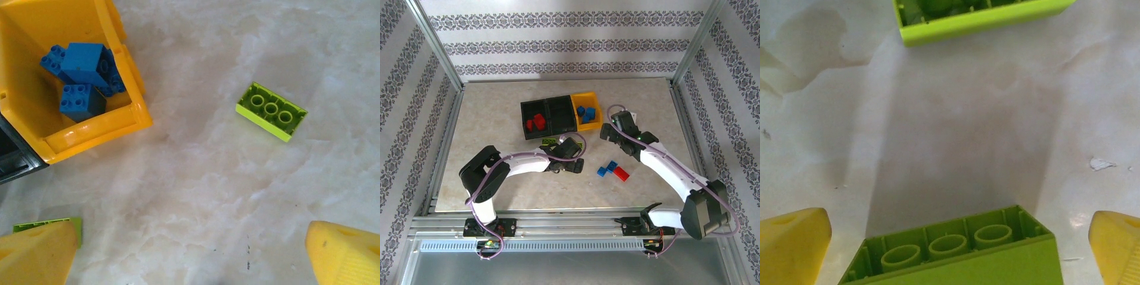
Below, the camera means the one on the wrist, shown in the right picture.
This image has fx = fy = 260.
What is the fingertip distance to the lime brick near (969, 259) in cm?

~2.0 centimetres

